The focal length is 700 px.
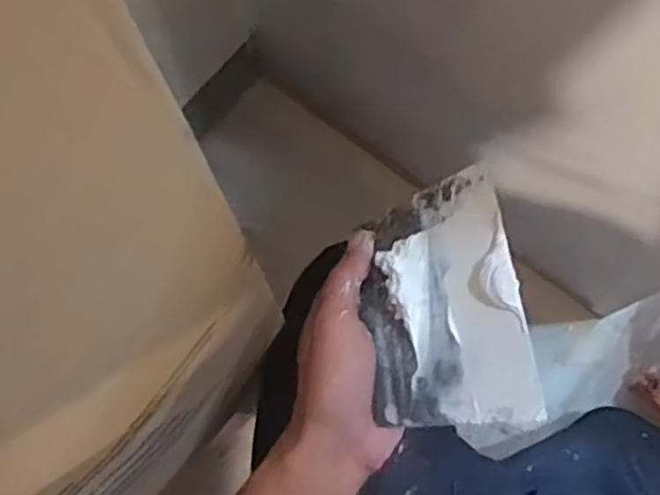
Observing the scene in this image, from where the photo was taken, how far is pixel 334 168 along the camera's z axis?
106.9cm

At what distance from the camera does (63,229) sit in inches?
8.44

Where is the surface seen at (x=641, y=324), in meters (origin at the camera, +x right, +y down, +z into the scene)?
(0.401, 0.099, 0.895)

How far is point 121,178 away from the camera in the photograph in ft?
0.751

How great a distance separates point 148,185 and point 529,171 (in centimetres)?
53.3

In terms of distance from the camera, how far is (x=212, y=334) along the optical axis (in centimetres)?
44.1

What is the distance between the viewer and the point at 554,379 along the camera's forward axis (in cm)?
88.9

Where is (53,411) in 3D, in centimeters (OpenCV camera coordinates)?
(-11.4, 6.7, 28.6)

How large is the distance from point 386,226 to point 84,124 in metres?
0.229

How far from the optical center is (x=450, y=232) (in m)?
0.388

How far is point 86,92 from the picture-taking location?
206 mm

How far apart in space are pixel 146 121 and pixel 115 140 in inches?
0.55

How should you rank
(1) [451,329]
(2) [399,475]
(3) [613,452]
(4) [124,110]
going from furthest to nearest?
(3) [613,452] > (2) [399,475] > (1) [451,329] > (4) [124,110]

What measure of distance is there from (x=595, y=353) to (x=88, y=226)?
2.538 feet

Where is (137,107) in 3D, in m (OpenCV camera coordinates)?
(-0.063, -0.046, 0.227)

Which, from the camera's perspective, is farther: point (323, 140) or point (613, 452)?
point (323, 140)

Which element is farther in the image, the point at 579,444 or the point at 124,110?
the point at 579,444

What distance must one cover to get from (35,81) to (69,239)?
5.2cm

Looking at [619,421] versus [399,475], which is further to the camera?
[619,421]

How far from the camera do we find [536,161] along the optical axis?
0.696 meters

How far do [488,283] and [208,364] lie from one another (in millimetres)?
212

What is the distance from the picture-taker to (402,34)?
26.75 inches

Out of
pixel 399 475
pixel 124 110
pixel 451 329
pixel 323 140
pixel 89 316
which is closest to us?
pixel 124 110
